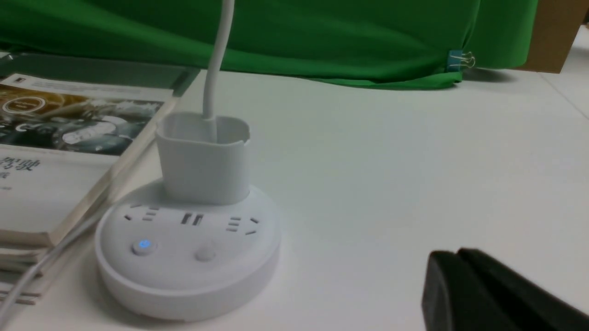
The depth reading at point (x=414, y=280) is thirty-three centimetres.
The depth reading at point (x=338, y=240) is thirty-six centimetres.
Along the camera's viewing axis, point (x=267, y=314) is twenty-nine centimetres out.
